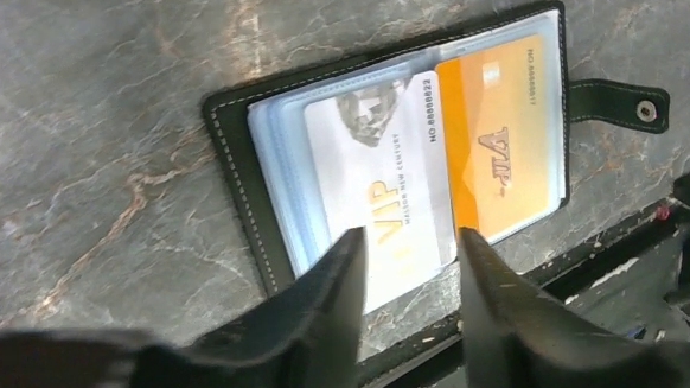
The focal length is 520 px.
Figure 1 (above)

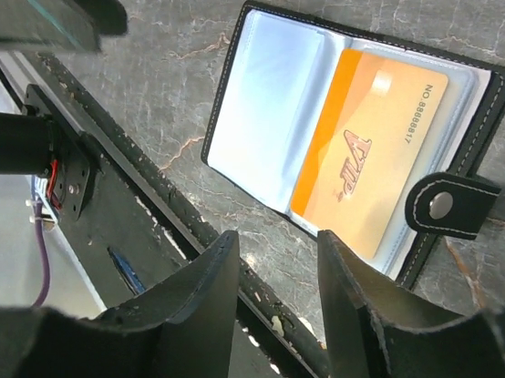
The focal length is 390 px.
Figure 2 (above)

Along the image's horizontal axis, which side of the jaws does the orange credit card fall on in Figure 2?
Right
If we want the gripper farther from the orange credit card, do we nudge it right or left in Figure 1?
Left
